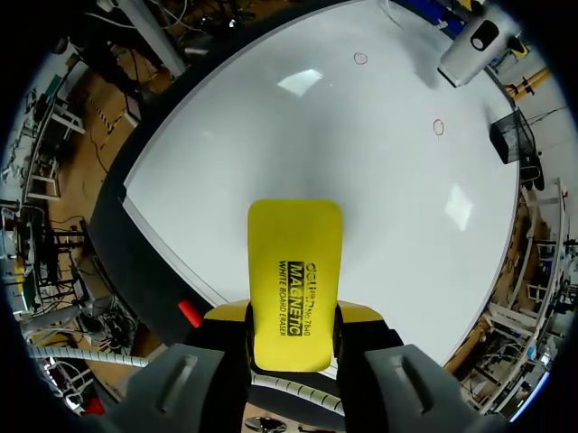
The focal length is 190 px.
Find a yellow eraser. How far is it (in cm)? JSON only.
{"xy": [295, 234], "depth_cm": 9.6}
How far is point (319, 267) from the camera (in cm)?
9.6
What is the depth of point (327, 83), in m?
0.19
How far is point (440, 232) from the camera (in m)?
0.19
